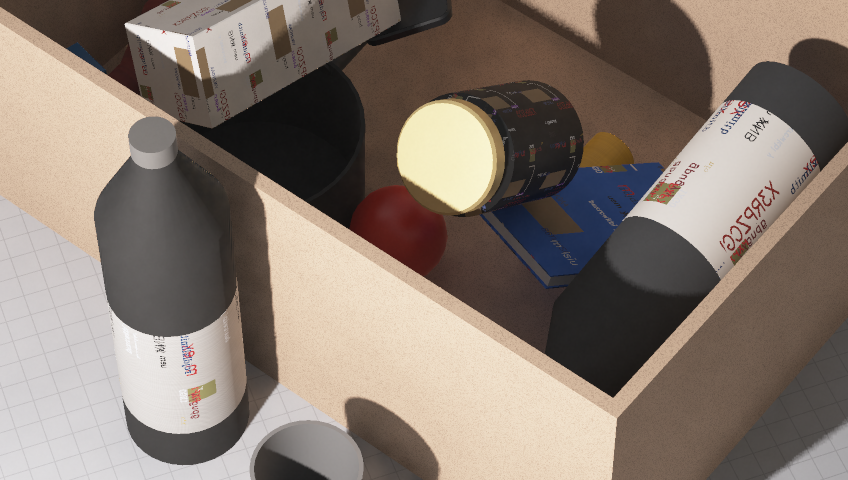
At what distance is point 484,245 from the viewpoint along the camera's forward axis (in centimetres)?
210.2

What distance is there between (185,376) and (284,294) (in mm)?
90

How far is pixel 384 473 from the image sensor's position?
1984 millimetres

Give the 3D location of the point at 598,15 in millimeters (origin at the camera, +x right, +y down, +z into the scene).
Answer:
(134, -173, 2177)

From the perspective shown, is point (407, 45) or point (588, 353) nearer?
point (588, 353)

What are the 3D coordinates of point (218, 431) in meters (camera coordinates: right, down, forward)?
(-0.143, 0.133, 1.970)

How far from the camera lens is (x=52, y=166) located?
2044 mm

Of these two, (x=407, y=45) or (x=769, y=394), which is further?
(x=407, y=45)

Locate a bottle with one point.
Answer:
(173, 300)

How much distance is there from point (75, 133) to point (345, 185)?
0.648 ft

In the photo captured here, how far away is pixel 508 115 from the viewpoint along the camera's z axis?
190.8cm

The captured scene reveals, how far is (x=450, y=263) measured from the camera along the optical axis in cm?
209.2

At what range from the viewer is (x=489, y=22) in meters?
2.24

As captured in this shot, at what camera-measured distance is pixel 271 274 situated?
6.323ft

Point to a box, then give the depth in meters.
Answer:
(242,49), 1.979 meters

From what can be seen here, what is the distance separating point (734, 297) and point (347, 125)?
0.41 m

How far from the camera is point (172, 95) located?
1986 mm

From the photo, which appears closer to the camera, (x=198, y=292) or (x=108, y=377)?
(x=198, y=292)

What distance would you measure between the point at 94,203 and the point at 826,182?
1.749 ft
